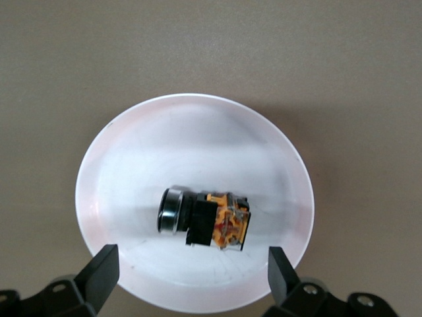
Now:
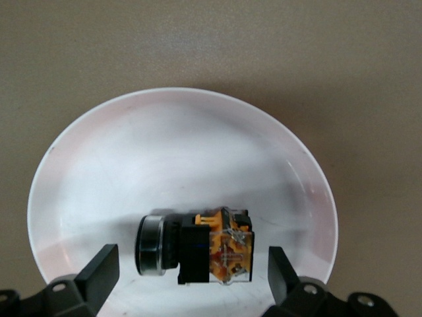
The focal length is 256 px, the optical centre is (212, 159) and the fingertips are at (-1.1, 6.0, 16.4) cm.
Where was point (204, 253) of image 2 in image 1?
[210, 222]
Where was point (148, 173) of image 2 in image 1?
[175, 156]
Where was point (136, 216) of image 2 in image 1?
[159, 188]
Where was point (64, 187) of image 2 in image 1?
[108, 156]
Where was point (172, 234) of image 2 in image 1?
[188, 205]
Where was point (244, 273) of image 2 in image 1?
[238, 244]
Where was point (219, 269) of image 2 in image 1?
[219, 237]
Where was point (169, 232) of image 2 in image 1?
[186, 203]
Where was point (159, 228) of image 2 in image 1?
[179, 199]
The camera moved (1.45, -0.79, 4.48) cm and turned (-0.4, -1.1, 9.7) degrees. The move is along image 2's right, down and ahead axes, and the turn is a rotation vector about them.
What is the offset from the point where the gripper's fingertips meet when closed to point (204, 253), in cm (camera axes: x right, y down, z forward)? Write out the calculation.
Match in image 1: (210, 222)
Lens distortion: small
Corrected for the turn = (210, 222) rotated by (0.4, 1.1, -9.7) degrees = (225, 219)
Parallax in y = 219 - 253 = -34 px
Pixels from centre = 219 - 159 = 60 px
Depth = (focal length × move down - pixels from centre × move ahead) / parallax = (256 × (-0.79) - 60 × 4.48) / (-34) = (-202.24 - 268.8) / (-34) = -471.04 / (-34) = 13.9 cm
Right of the camera = (x - centre x) × depth / focal length = (204 - 212) × 13.9 / 256 = -0.4 cm
Down from the camera = (y - centre y) × depth / focal length = (253 - 159) × 13.9 / 256 = 5.1 cm
Offset = (right, down, depth) - fingertips = (-0.4, 5.1, 13.9) - (-1.1, 6.0, 16.4) = (0.7, -0.9, -2.5) cm
Between the fingers? maybe
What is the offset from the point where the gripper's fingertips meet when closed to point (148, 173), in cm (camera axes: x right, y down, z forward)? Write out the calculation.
Match in image 1: (175, 156)
Lens distortion: small
Corrected for the turn = (175, 156) rotated by (0.4, 1.1, -9.7) degrees = (180, 160)
Parallax in x = 180 - 148 = 32 px
Pixels from centre = 180 - 212 = -32 px
Depth = (focal length × move right - pixels from centre × move ahead) / parallax = (256 × 1.45 - (-32) × 4.48) / 32 = (371.2 - (-143.36)) / 32 = 514.56 / 32 = 16.1 cm
Right of the camera = (x - centre x) × depth / focal length = (148 - 212) × 16.1 / 256 = -4.0 cm
Down from the camera = (y - centre y) × depth / focal length = (173 - 159) × 16.1 / 256 = 0.9 cm
Offset = (right, down, depth) - fingertips = (-4.0, 0.9, 16.1) - (-1.1, 6.0, 16.4) = (-2.9, -5.1, -0.3) cm
Between the fingers? no
